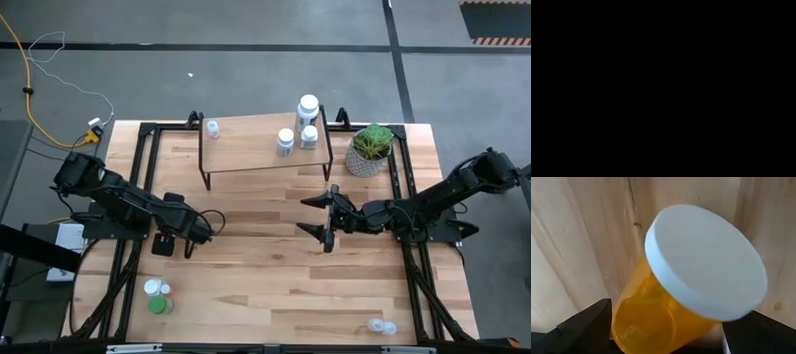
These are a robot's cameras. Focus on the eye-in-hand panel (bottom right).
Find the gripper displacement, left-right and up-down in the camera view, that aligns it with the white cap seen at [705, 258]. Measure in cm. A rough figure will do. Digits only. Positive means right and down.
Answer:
(+1, -3)
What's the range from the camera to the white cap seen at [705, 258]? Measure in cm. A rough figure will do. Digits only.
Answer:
8
